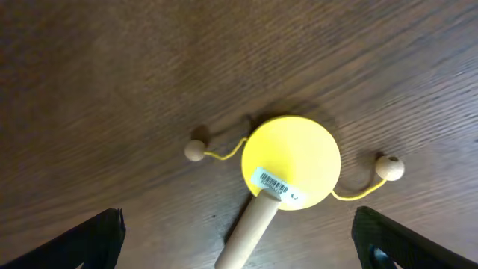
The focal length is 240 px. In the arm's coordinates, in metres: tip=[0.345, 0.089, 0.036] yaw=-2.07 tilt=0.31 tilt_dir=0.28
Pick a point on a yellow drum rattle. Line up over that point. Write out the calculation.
Yellow drum rattle: pixel (291, 171)
Going straight down, the gripper lands at: (252, 185)
Offset right in the image ≈ 0.019 m
Offset up in the image ≈ 0.009 m
Image right, in the arm's axes = (cos(yaw), sin(yaw)) = (cos(-2.07), sin(-2.07)) = (-0.479, -0.878)
Image up, in the arm's axes = (-sin(yaw), cos(yaw)) = (0.878, -0.479)
Move = offset right × image right + offset up × image up = 0.019 × (-0.479, -0.878) + 0.009 × (0.878, -0.479) = (-0.001, -0.021) m
Target = tip + move = (0.345, 0.089) + (-0.001, -0.021) = (0.344, 0.068) m
Length of the move = √((-0.001)² + (-0.021)²) = 0.021 m
Lined up already (within 0.02 m)? 0.021 ≥ 0.02, so no
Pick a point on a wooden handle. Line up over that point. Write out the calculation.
Wooden handle: pixel (250, 232)
Going straight down, the gripper lands at: (252, 185)
Offset right in the image ≈ 0.000 m
Offset up in the image ≈ -0.026 m
Image right, in the arm's axes = (cos(yaw), sin(yaw)) = (cos(-2.07), sin(-2.07)) = (-0.479, -0.878)
Image up, in the arm's axes = (-sin(yaw), cos(yaw)) = (0.878, -0.479)
Move = offset right × image right + offset up × image up = 0.000 × (-0.479, -0.878) + (-0.026) × (0.878, -0.479) = (-0.023, 0.012) m
Target = tip + move = (0.345, 0.089) + (-0.023, 0.012) = (0.322, 0.101) m
Length of the move = √((-0.023)² + 0.012²) = 0.026 m
Lined up already (within 0.02 m)? 0.026 ≥ 0.02, so no
